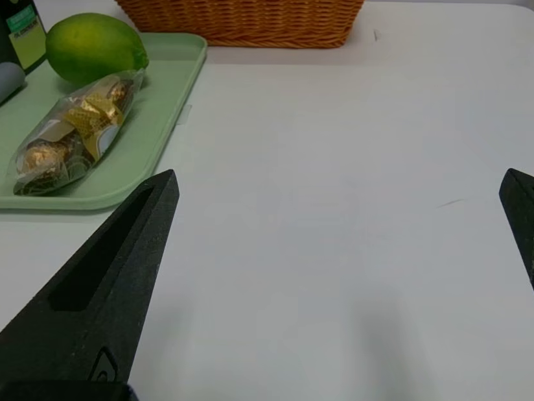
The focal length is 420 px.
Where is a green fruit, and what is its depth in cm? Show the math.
Location: (94, 48)
Edge pixels: (48, 59), (136, 33)
Apparent span = sqrt((136 - 48)^2 + (59 - 33)^2) = 92 px
Actual span: about 7.1 cm
Depth = focal length * actual span / apparent span = 420 * 7.1 / 92 = 32.4 cm
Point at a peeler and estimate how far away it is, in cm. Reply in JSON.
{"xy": [2, 80], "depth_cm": 35.6}
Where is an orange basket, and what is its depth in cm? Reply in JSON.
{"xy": [264, 6], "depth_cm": 41.2}
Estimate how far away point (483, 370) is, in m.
0.182
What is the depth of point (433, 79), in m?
0.406
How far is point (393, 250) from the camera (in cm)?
23.6
